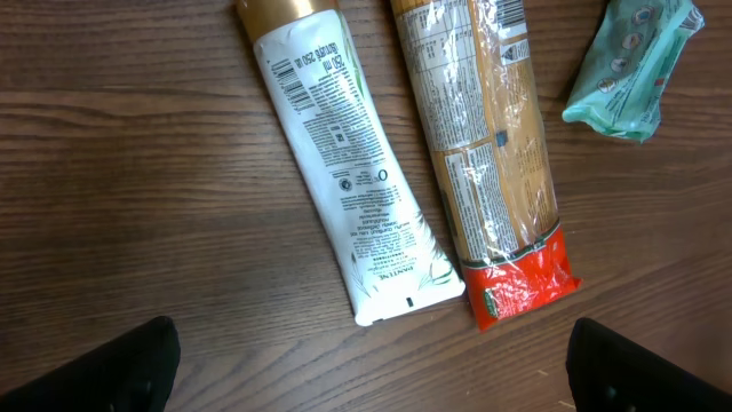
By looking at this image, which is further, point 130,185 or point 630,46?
point 630,46

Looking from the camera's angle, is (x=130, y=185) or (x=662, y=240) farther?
(x=662, y=240)

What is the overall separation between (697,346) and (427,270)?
0.389 metres

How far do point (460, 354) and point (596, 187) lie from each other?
18.1 cm

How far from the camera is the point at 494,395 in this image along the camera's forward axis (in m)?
0.321

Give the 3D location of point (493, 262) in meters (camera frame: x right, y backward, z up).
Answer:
(0.083, -0.246, -0.037)

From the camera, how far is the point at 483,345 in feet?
1.003

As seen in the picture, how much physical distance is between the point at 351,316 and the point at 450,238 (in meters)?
0.090

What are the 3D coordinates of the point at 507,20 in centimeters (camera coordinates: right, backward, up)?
(8.0, -21.2, 10.8)

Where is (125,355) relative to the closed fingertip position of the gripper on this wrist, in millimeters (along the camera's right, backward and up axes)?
(-49, 20, 3)

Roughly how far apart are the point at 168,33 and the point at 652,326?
483 mm

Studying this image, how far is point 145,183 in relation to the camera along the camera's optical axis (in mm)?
202

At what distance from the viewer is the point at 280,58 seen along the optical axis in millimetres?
177

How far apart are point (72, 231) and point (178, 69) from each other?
10.3 cm

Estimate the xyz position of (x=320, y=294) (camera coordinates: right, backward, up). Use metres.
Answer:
(-0.032, -0.249, -0.058)

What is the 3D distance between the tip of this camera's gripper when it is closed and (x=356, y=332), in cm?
17.8

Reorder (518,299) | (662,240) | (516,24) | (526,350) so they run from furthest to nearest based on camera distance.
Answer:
1. (662,240)
2. (526,350)
3. (518,299)
4. (516,24)

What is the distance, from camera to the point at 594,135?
0.984 feet

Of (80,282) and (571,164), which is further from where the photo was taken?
(571,164)

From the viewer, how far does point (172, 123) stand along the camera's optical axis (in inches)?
7.90

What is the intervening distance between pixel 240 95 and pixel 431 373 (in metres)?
0.245

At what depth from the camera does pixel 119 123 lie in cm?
19.3

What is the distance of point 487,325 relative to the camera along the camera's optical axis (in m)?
0.269

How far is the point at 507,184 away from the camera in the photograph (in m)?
0.239

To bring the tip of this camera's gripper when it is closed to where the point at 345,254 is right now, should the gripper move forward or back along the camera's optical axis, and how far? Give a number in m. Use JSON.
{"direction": "forward", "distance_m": 0.136}

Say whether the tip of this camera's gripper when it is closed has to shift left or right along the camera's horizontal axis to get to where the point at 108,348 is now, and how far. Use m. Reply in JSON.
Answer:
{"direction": "left", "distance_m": 0.052}

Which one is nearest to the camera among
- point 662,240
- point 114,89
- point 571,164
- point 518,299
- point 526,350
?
point 114,89
